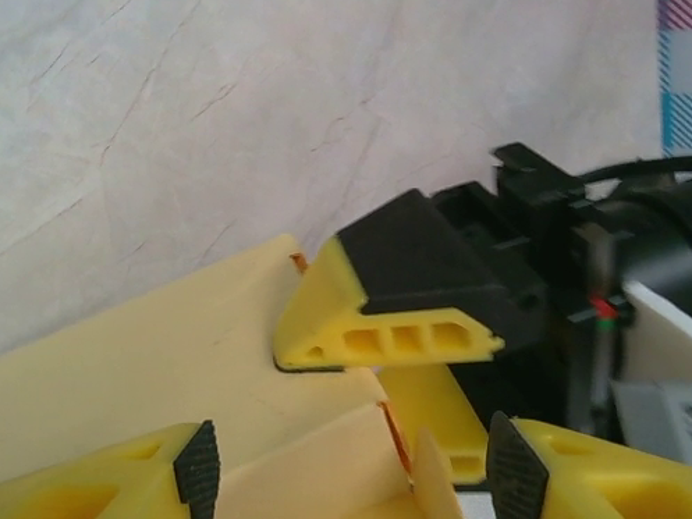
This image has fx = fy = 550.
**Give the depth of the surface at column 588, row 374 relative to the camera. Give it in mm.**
156 millimeters.

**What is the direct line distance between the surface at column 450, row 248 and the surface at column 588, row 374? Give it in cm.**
5.4 centimeters.

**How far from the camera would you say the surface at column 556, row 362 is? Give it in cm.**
16.1 centimeters.

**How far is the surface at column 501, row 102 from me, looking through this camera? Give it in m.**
0.455 meters.

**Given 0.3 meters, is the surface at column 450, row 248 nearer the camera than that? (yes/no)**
Yes.

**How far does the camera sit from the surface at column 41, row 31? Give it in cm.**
23.0 centimeters.

